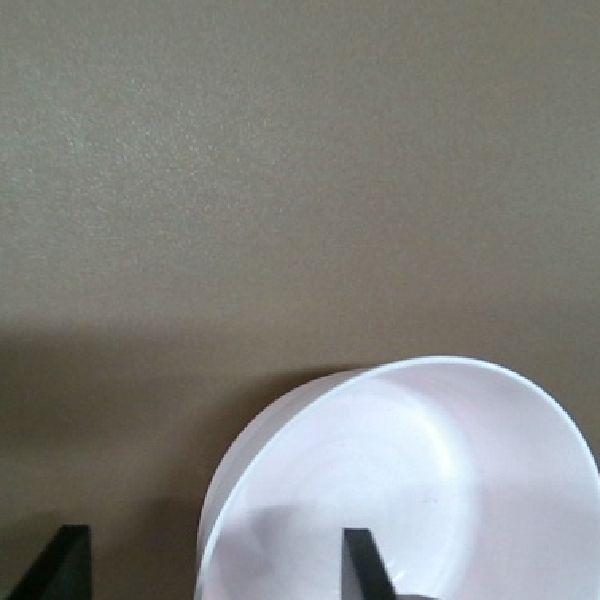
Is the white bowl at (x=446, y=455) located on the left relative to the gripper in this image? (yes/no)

no

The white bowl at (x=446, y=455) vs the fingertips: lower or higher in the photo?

higher

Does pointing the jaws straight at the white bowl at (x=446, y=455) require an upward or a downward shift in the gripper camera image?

up

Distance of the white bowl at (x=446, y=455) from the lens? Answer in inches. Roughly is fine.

roughly 8 inches

